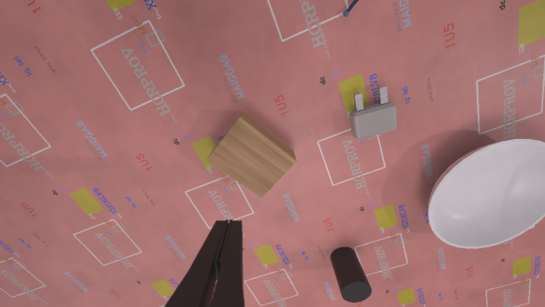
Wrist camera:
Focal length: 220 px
The camera is separated from point [119, 298] by 12 in.
Ranking the block near [252, 155] and the cylinder near [350, 275] by depth, the farther comes out as the cylinder.
distance from the bolt near [349, 8] to the bowl near [490, 194] is roughly 10 in
Weighing the plug near [373, 116] against the bowl near [490, 194] for camera distance, the nearer is the plug.
The camera sees the bolt near [349, 8] at a depth of 7 in.
